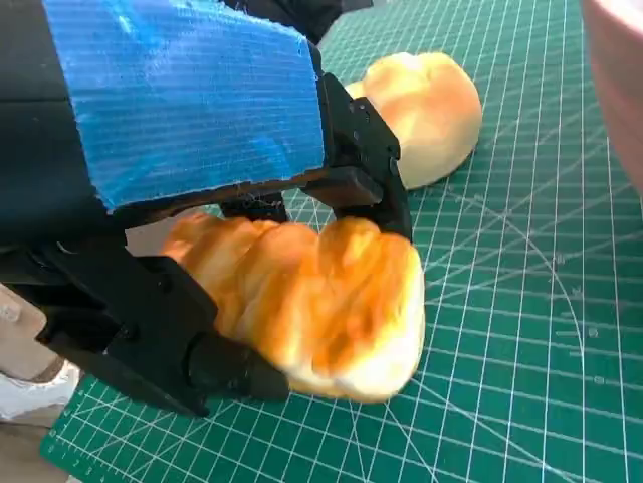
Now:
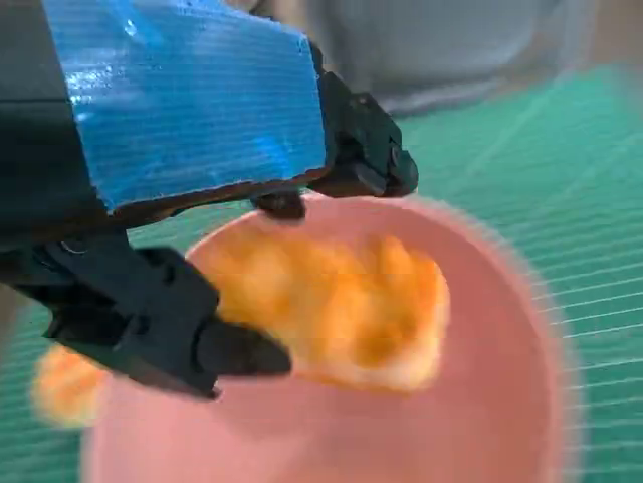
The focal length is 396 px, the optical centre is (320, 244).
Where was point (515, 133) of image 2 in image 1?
out of view
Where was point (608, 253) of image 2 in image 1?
out of view
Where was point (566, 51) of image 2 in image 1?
out of view
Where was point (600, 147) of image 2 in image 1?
out of view
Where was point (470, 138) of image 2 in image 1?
out of view
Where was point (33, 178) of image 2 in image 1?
on the gripper
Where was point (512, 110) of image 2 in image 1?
out of view
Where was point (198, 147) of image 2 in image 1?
on the gripper
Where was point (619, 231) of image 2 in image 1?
out of view
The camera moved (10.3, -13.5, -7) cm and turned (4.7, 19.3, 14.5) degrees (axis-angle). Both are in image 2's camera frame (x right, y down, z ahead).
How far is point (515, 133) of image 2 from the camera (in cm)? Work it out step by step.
In image 1: out of view, so can't triangulate
Estimated depth ≈ 35.3 cm
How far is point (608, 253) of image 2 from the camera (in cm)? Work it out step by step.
In image 1: out of view, so can't triangulate
Estimated depth ≈ 26.1 cm
